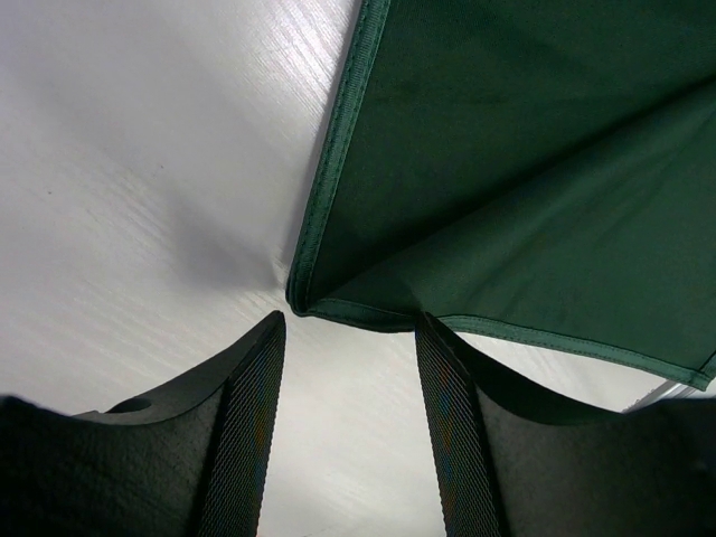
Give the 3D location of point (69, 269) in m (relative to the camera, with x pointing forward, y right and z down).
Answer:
(0.138, -0.092, -0.001)

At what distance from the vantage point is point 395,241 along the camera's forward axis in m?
0.16

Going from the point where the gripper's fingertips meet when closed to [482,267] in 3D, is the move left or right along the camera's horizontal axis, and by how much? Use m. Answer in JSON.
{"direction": "right", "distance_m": 0.051}

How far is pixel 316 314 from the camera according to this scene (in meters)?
0.16

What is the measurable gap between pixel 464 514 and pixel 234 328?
0.11 metres

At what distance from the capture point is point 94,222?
13.3cm

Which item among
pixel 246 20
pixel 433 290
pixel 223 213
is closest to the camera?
pixel 246 20

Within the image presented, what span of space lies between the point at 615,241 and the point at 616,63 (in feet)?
0.24

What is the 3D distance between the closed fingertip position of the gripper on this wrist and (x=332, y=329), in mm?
29

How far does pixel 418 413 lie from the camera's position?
216 millimetres

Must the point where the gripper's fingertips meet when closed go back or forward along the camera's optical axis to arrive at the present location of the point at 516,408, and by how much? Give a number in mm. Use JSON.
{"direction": "back", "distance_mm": 76}

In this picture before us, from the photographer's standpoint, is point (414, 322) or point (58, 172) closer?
point (58, 172)

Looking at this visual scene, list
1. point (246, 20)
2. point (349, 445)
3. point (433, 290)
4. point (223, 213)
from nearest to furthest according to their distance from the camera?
point (246, 20), point (223, 213), point (433, 290), point (349, 445)

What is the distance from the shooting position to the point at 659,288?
205mm

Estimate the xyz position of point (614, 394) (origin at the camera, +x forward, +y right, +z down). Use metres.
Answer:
(0.256, 0.150, 0.073)

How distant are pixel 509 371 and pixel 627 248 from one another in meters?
0.13

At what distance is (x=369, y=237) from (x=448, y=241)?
0.094 feet

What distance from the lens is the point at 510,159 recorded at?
0.16 metres

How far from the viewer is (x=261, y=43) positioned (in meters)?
0.12

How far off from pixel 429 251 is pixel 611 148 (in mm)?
80

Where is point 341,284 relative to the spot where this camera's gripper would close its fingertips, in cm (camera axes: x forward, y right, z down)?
(1.2, -0.3, -1.3)

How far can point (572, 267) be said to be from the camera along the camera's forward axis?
0.19 metres

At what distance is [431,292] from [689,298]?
142 millimetres

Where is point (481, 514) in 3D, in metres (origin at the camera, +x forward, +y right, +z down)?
(0.077, 0.022, 0.043)

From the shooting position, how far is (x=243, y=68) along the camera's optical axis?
0.408 feet

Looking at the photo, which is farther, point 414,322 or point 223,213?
point 414,322
